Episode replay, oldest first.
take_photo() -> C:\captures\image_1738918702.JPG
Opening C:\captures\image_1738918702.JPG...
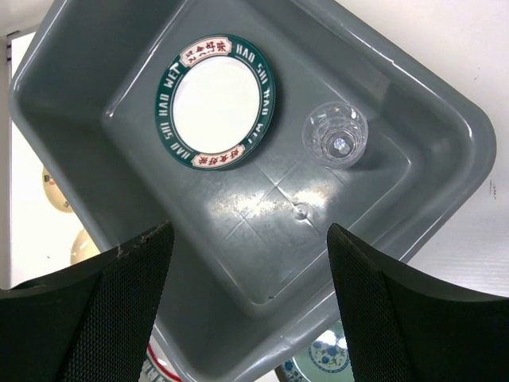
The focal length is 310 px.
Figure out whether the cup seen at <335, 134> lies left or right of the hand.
right
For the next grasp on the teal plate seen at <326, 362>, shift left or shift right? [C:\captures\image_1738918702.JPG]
right
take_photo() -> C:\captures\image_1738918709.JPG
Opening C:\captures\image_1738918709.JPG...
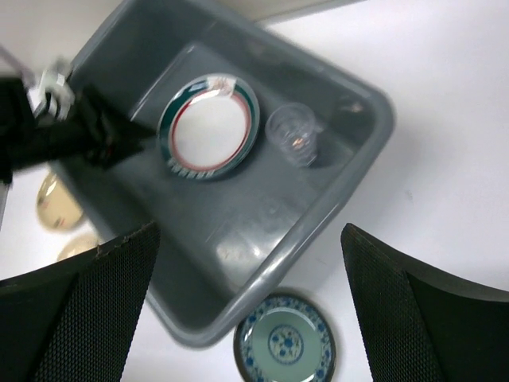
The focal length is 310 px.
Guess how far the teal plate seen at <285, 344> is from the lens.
~45.1 centimeters
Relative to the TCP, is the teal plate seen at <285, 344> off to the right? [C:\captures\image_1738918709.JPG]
yep
